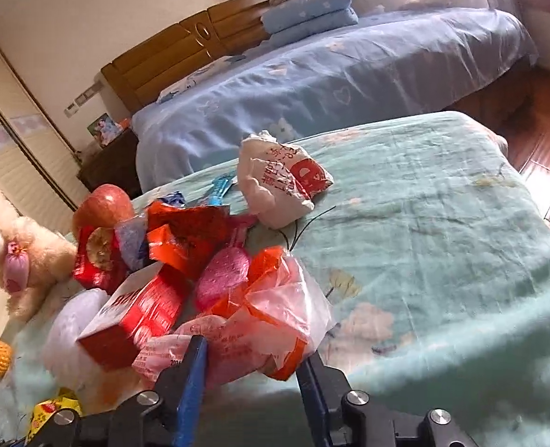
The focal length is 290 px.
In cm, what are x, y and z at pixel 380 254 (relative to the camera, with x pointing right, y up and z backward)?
(6.2, -1.6, -16.1)

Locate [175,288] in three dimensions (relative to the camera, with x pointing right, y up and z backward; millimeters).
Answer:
(-68, -43, -184)

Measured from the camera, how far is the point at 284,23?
135.7 centimetres

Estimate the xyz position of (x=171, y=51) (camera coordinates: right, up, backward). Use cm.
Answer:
(-79.9, 146.6, -197.8)

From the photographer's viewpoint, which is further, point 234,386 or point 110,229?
point 110,229

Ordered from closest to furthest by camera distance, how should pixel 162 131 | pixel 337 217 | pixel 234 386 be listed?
1. pixel 234 386
2. pixel 337 217
3. pixel 162 131

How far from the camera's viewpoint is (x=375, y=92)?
52.0 centimetres

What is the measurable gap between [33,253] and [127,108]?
2106 millimetres

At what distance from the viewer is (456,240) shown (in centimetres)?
14.3

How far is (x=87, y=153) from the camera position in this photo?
1.972 metres

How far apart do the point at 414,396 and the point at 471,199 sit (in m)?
0.132

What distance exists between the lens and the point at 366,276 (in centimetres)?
15.3

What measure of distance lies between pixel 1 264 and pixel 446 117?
61.4cm

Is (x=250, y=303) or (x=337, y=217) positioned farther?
(x=337, y=217)

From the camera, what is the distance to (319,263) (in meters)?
0.176

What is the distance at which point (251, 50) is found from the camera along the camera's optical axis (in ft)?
6.371

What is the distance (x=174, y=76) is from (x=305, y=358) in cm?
247.7

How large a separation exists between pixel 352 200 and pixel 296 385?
0.447 feet

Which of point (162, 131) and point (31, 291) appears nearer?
point (31, 291)

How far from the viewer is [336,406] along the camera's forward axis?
71 mm

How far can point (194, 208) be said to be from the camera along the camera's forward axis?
0.713ft

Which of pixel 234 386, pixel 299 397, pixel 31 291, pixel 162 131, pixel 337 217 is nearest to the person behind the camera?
pixel 299 397

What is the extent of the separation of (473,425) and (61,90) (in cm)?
274.9
